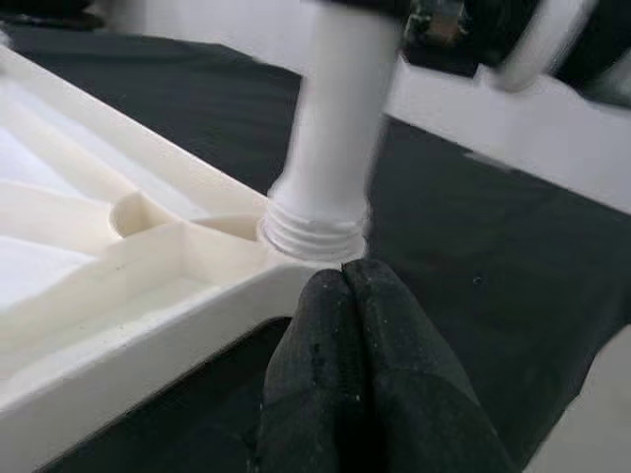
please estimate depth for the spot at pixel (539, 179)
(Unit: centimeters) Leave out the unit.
51.6
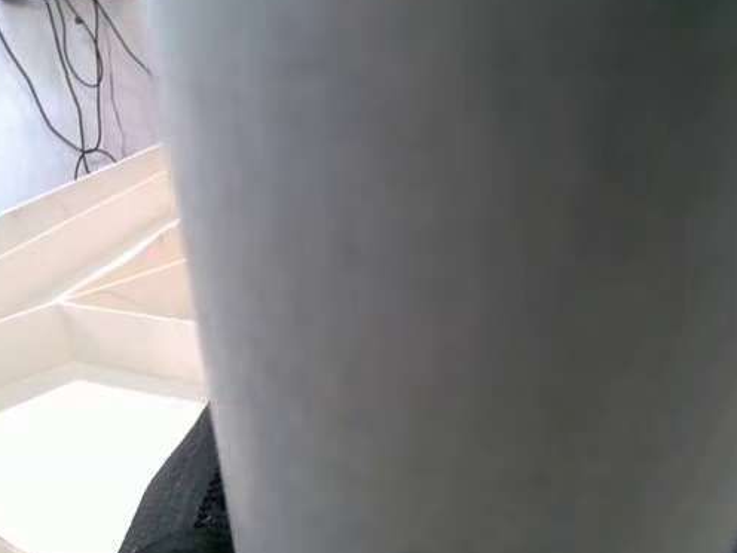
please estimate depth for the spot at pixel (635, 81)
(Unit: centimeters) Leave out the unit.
4.3
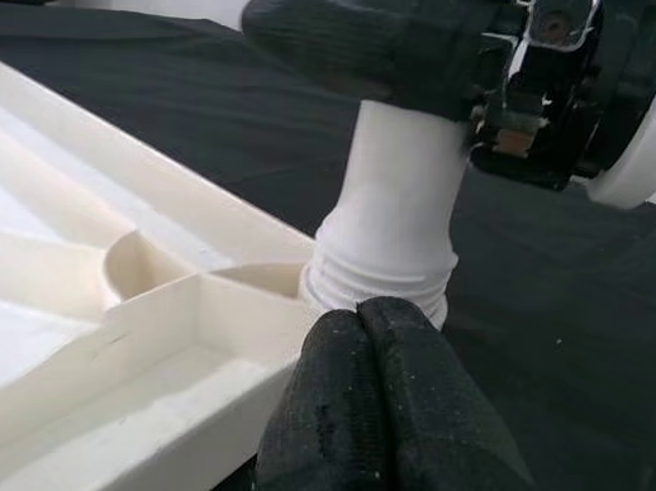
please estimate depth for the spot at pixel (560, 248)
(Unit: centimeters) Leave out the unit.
36.4
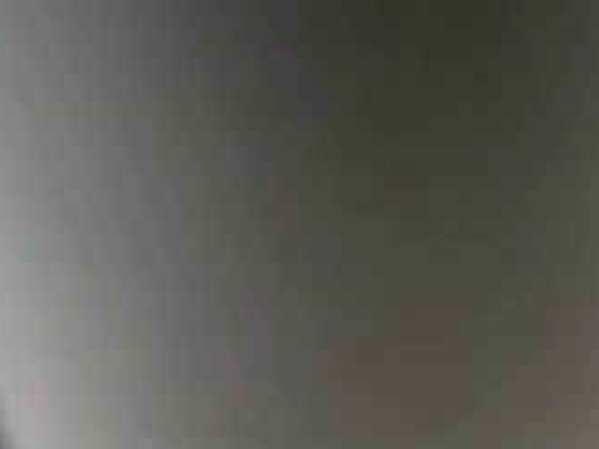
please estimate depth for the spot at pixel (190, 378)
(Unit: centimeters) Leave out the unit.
5.3
